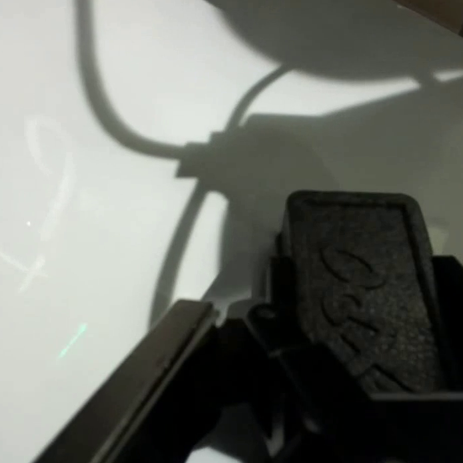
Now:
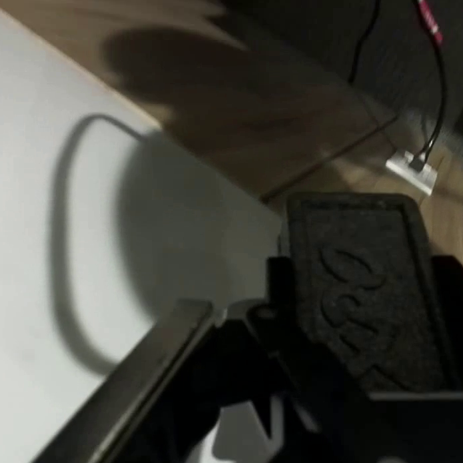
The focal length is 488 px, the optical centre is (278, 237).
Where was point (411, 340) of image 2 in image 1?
moved
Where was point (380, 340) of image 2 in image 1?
moved
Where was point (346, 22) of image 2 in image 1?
out of view
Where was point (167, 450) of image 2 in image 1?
on the gripper
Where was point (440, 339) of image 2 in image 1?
on the gripper
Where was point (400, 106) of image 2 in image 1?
out of view
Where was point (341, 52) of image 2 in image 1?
out of view
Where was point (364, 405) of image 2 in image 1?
on the gripper
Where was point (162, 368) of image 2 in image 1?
on the gripper
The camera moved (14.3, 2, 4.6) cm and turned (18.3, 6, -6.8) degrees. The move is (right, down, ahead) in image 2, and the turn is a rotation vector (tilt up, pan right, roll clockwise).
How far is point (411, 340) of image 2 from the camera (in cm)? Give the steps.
In image 1: it moved, so can't triangulate
Estimated depth ~ 14.4 cm
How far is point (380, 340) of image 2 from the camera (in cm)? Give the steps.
In image 1: it moved, so can't triangulate
Estimated depth ~ 14.4 cm
